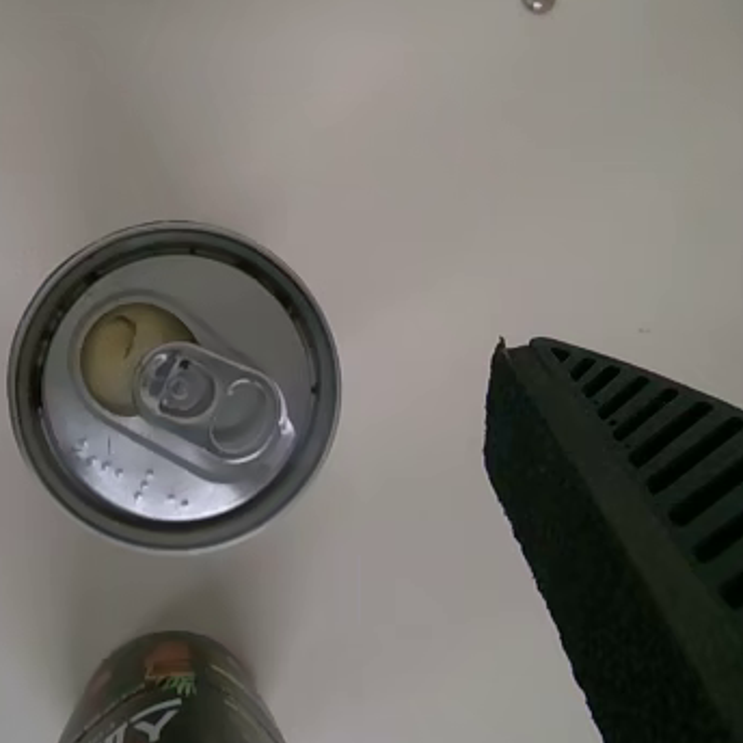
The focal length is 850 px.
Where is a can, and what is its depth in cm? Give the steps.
Position in the image: (173, 366)
Endpoints: (9, 386), (338, 386)
Span in pixels = 338 − 9 = 329 px
Real span ≈ 5.5 cm
Depth = focal length × real span / span in pixels = 850 × 5.5 / 329 = 14.2 cm
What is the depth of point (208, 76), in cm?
29.5
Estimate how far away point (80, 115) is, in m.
0.289
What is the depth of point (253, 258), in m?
0.143
